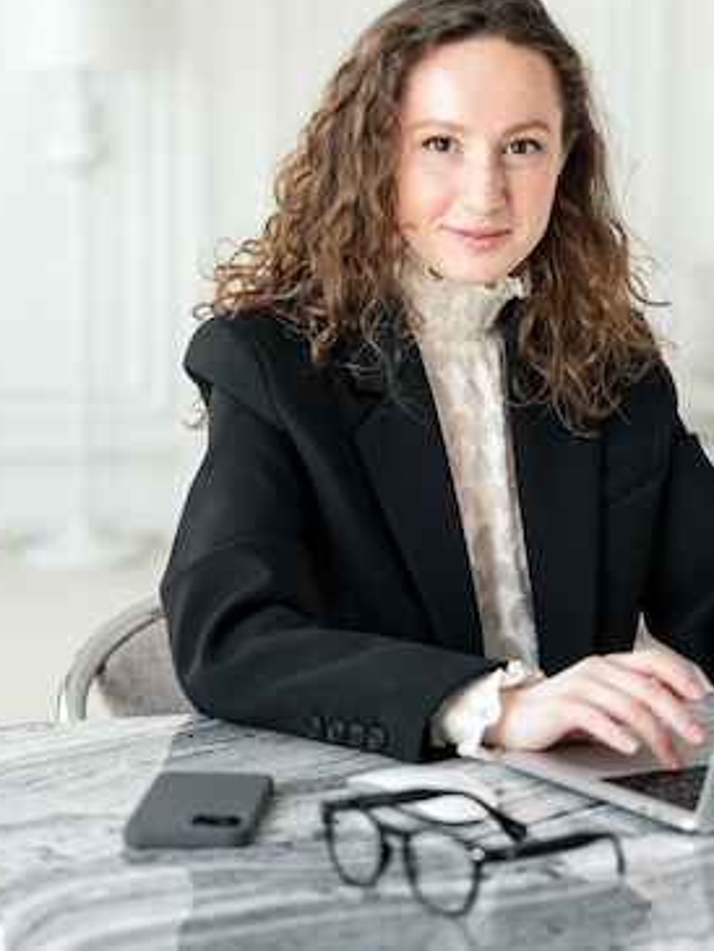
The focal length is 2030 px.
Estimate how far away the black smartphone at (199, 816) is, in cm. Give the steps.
Edge pixels: (131, 813), (267, 813)
Real size across the view ≈ 8.2 cm
Apparent size = 267 − 131 = 136 px
Depth = focal length × real size / apparent size = 2030 × 8.2 / 136 = 122.4 cm
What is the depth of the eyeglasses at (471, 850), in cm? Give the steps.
Edge pixels: (337, 797), (619, 875)
Real size across the view ≈ 17.4 cm
Apparent size = √((619 − 337)² + (875 − 797)²) = 293 px
Depth = focal length × real size / apparent size = 2030 × 17.4 / 293 = 120.6 cm
